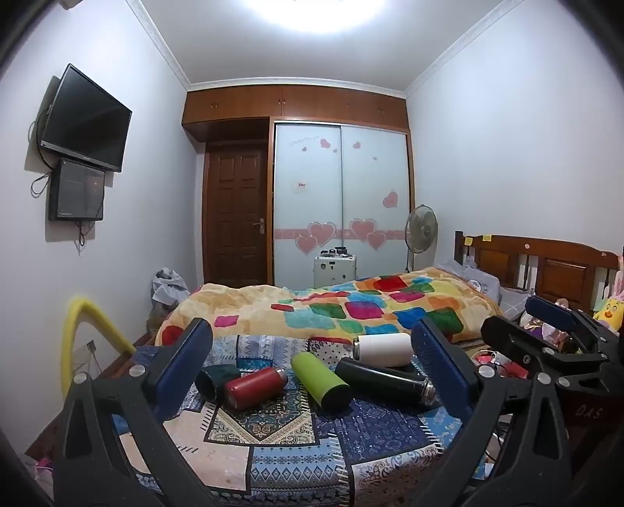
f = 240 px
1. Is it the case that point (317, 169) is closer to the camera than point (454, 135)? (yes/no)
no
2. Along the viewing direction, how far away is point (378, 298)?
Close to 1.13 m.
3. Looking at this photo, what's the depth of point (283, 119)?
That's 2.20 m.
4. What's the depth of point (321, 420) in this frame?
Maybe 0.34 m.
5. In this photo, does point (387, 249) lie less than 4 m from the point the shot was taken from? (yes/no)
yes
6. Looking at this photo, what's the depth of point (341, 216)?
Looks like 2.38 m.
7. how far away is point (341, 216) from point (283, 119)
Roughly 1.17 m.
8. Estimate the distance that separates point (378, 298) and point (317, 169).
It comes to 1.61 m.
